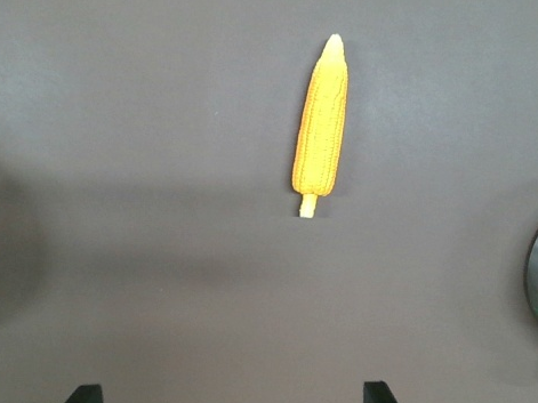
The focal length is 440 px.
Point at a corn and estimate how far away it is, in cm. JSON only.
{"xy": [323, 114], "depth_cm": 48.9}
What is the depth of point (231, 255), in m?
0.574
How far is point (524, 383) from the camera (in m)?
0.586
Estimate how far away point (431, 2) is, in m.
0.501
